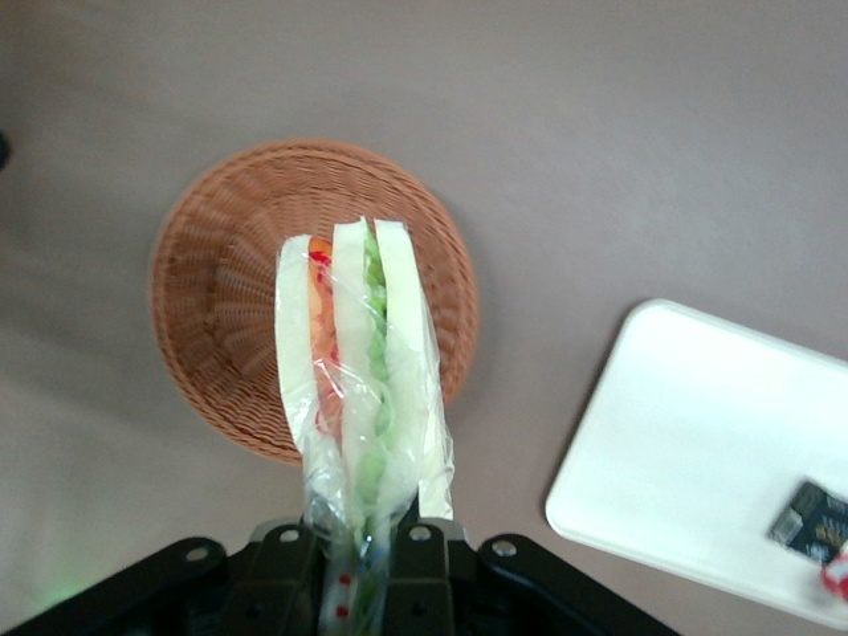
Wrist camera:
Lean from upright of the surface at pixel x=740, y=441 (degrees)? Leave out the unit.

90

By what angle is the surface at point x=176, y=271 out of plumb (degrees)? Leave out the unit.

29

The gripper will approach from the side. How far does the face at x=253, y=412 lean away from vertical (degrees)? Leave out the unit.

31

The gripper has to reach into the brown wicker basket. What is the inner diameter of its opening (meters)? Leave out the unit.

0.267

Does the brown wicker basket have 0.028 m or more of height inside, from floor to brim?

Yes.

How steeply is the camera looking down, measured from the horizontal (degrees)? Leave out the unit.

78

